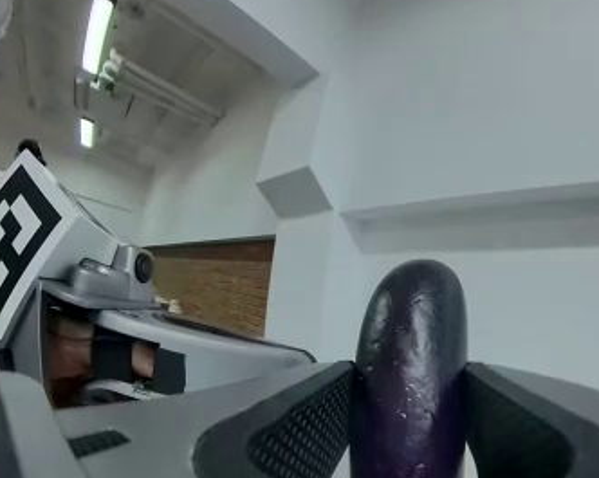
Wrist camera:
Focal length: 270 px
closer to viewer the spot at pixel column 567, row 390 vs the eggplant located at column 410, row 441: The spot at pixel column 567, row 390
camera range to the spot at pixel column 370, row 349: 102 millimeters
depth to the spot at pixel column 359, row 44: 1398 millimeters
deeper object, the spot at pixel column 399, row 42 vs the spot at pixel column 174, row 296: The spot at pixel column 174, row 296
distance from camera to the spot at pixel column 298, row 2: 1173 millimeters
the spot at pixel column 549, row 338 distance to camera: 549 millimeters
